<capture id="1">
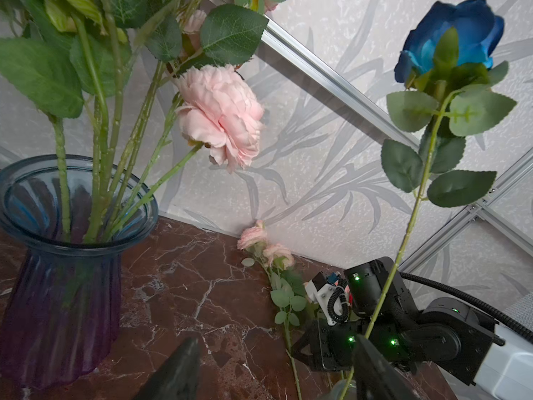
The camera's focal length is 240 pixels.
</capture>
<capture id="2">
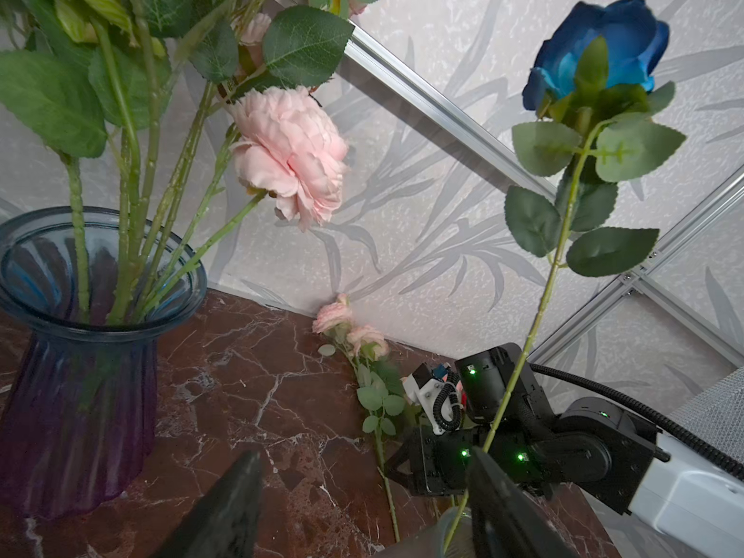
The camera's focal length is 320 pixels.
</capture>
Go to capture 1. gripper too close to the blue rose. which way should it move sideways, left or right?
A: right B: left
B
